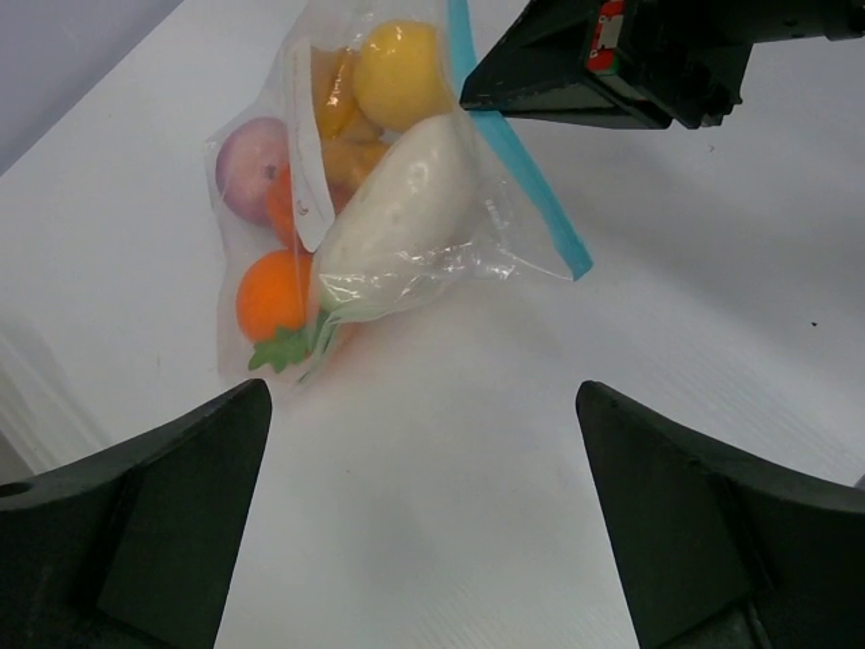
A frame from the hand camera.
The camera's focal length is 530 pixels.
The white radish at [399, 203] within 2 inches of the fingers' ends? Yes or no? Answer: no
